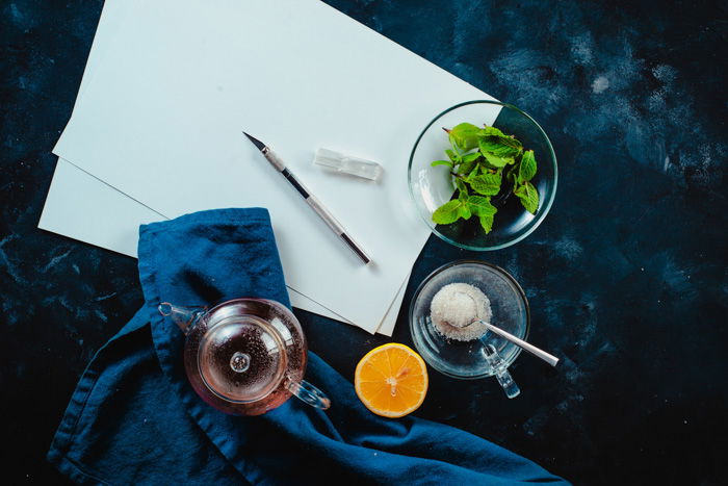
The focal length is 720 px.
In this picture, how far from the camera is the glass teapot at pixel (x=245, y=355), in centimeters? Roughly 55.1 cm.
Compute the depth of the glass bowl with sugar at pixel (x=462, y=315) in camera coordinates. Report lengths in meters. Roughly 0.621 m.
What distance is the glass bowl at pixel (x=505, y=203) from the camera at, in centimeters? Roughly 63.1 cm.
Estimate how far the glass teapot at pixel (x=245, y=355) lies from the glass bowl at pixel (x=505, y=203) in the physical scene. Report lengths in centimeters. Roughly 25.9 cm.
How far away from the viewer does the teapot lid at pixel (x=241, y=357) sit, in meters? Roughly 0.550 m.
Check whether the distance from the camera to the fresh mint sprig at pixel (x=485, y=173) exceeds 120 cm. No.
